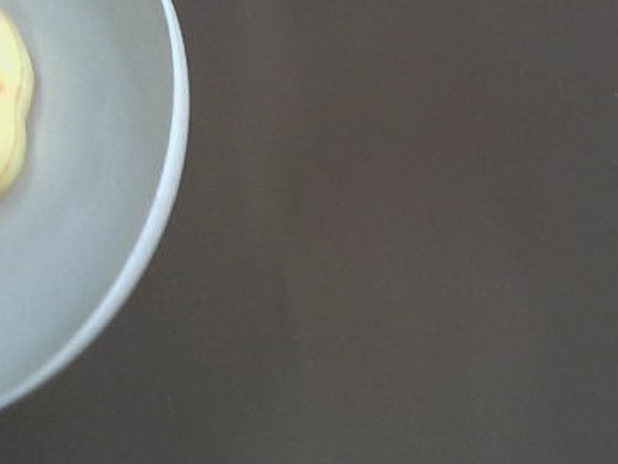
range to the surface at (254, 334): 0.38 m.
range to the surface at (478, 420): 0.33 m.
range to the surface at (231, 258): 0.39 m.
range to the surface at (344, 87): 0.36 m.
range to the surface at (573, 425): 0.32 m.
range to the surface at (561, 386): 0.32 m.
